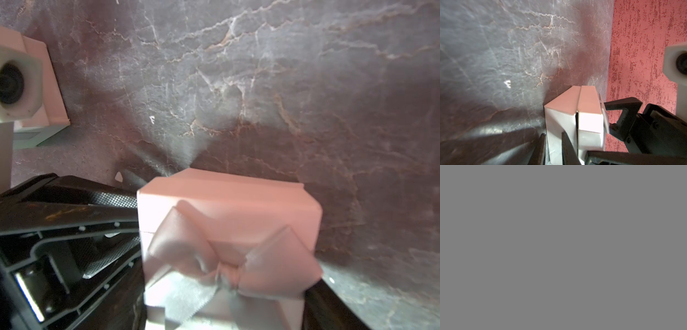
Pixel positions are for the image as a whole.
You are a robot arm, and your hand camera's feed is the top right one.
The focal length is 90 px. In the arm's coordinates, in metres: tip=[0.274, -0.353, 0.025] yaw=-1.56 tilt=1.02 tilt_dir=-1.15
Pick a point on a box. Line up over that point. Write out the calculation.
Box: pixel (560, 106)
Going straight down, the gripper lands at: (554, 137)
Error right in the image ≈ 0.005 m
Error up in the image ≈ 0.029 m
Image right, in the arm's axes = (cos(yaw), sin(yaw)) = (cos(-1.56), sin(-1.56)) = (0.011, -1.000)
Image up, in the arm's axes = (-sin(yaw), cos(yaw)) = (1.000, 0.011)
Move = error right * image right + error up * image up = 0.005 * (0.011, -1.000) + 0.029 * (1.000, 0.011) = (0.029, -0.005) m
Goal = tip + move = (0.274, -0.353) + (0.029, -0.005) = (0.303, -0.358) m
Length of the move = sqrt(0.029^2 + (-0.005)^2) = 0.029 m
Lined up to begin with (within 0.02 m)? 0.029 >= 0.02, so no
